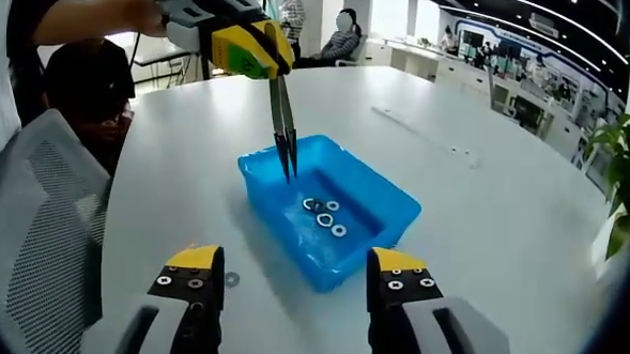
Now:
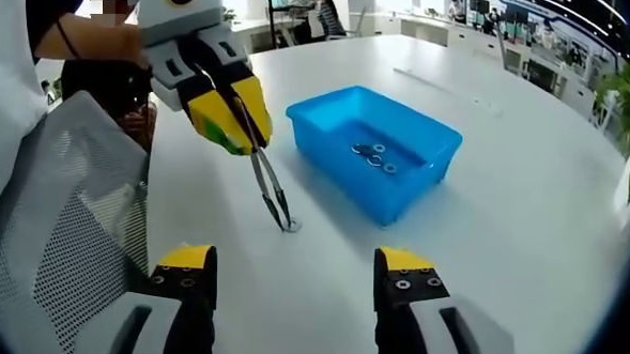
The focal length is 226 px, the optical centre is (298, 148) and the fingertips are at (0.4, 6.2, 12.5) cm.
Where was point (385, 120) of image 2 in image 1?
[345, 175]
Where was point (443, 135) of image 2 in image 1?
[401, 203]
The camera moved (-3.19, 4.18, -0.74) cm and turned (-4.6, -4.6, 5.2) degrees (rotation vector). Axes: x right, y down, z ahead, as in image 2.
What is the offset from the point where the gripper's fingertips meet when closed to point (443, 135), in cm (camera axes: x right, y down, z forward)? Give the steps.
Match in image 1: (401, 203)
Lens distortion: too large to triangulate
Estimated depth ~ 20.5 cm
Right of the camera ~ 15.4 cm
Down from the camera ~ -1.4 cm
Offset = (right, down, depth) - fingertips = (15.4, -1.4, 20.5) - (0.4, 6.2, 12.5) = (15.0, -7.6, 8.0) cm
Between the fingers? no
